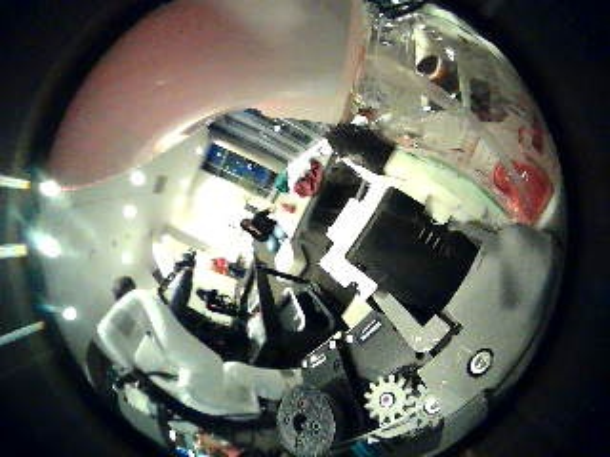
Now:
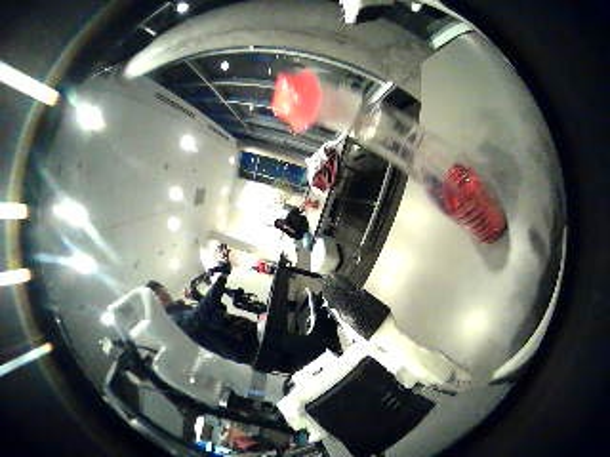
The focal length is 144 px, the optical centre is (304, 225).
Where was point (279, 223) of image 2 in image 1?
[245, 224]
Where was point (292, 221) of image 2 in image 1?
[258, 223]
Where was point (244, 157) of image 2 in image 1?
[212, 149]
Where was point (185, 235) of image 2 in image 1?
[140, 226]
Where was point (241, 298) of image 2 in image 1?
[214, 299]
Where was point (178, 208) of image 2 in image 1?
[135, 195]
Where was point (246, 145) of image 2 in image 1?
[215, 137]
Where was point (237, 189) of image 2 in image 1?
[198, 182]
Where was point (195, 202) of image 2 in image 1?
[154, 191]
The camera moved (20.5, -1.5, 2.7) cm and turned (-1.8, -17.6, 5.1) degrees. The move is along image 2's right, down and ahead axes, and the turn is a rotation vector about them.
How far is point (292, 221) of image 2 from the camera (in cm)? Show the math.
In image 1: (258, 223)
Lens distortion: small
Without the rotation = (258, 223) rotated by (1.8, 17.6, -5.1) degrees = (303, 221)
Disparity in x = 303 − 292 = 11 px
Pixels from centre = 303 − 304 = -1 px
Depth = (focal length × move right − pixels from centre × move ahead) ÷ disparity = (144 × 20.5 − (-1) × 2.7) ÷ 11 = (2952 − (-2.7)) ÷ 11 = 2954.7 ÷ 11 = 268.6 cm
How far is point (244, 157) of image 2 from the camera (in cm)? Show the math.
In image 1: (212, 149)
Lens distortion: too large to triangulate
Depth ≈ 630.2 cm
